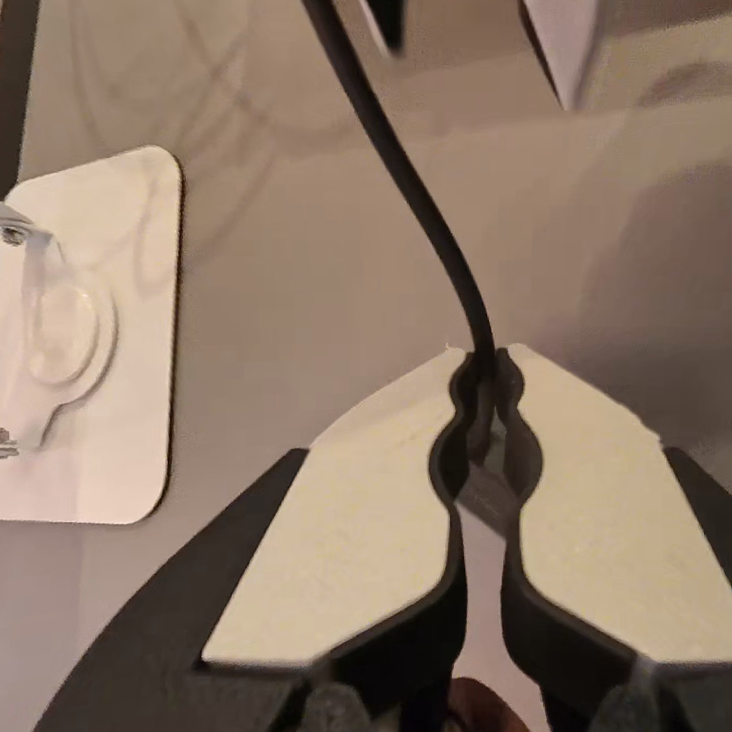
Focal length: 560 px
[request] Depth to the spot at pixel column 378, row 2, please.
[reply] Roughly 0.168 m.
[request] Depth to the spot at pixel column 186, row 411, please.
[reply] Roughly 0.346 m.
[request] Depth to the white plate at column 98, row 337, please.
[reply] Roughly 0.381 m.
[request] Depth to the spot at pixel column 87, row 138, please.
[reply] Roughly 0.432 m.
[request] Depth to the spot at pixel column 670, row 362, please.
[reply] Roughly 0.206 m.
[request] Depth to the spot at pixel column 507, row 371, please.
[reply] Roughly 0.111 m.
